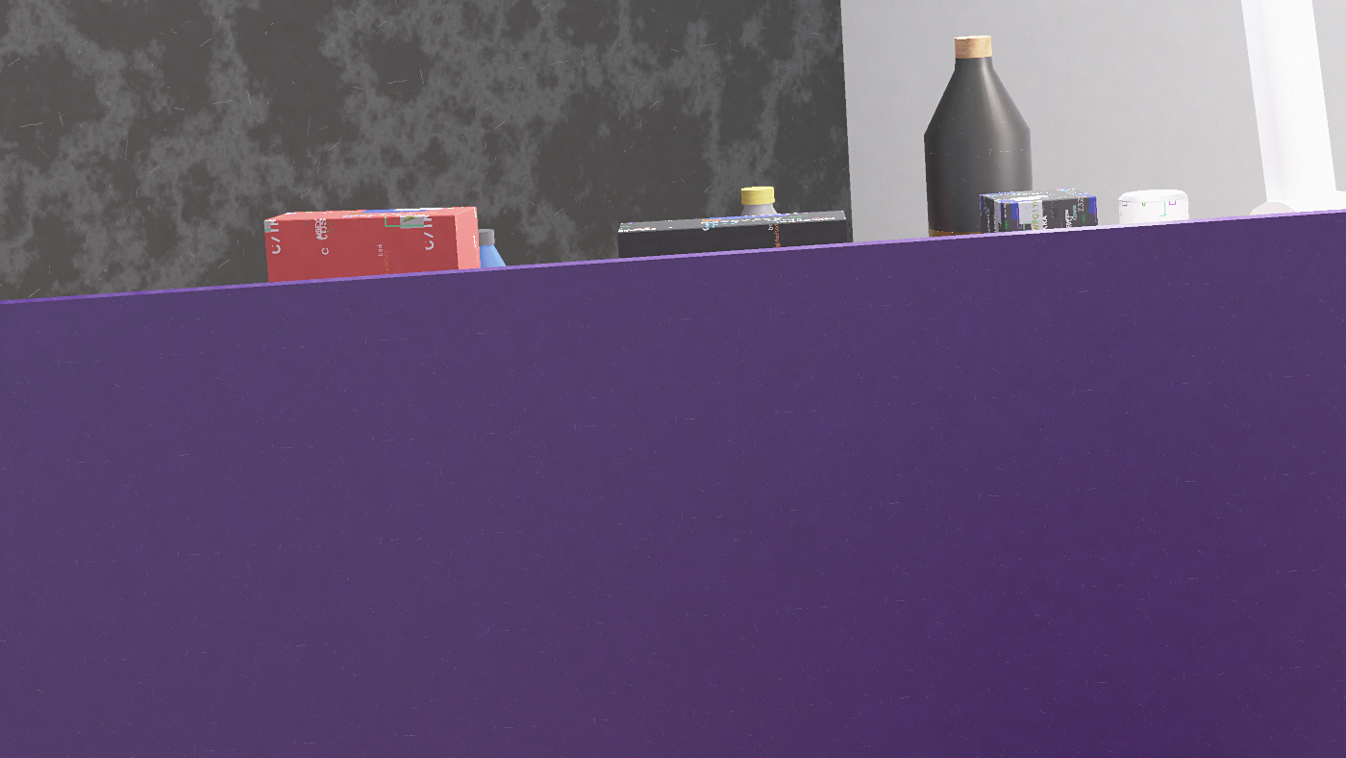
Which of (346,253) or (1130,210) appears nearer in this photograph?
(346,253)

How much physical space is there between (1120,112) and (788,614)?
4.040 metres

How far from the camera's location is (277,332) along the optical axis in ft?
8.100

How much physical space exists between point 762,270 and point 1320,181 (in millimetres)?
761

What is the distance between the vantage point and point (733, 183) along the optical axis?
22.220 ft

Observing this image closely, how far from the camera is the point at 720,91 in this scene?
22.088 ft

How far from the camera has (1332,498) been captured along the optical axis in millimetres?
2542

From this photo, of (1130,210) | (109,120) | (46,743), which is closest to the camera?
(46,743)

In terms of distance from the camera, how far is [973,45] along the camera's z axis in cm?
288.4

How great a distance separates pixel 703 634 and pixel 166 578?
1.259 ft

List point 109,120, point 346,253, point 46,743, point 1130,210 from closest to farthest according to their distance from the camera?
point 46,743, point 346,253, point 1130,210, point 109,120

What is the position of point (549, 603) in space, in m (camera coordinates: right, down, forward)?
(-0.088, 0.160, 2.512)

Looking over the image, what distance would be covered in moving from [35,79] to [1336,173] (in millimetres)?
2226

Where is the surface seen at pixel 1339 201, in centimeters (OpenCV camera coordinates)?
(58.3, -15.5, 307.5)

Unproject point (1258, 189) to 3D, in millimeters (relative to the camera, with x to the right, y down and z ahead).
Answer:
(1037, -335, 6236)

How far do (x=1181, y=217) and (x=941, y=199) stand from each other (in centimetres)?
55.3

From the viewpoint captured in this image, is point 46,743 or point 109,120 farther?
point 109,120

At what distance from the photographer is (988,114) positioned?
2.873 metres

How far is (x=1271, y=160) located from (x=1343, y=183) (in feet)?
10.182

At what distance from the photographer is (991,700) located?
2.547 m

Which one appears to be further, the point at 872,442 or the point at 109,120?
the point at 109,120

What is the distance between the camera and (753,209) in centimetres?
321.9

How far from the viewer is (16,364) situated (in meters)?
2.459
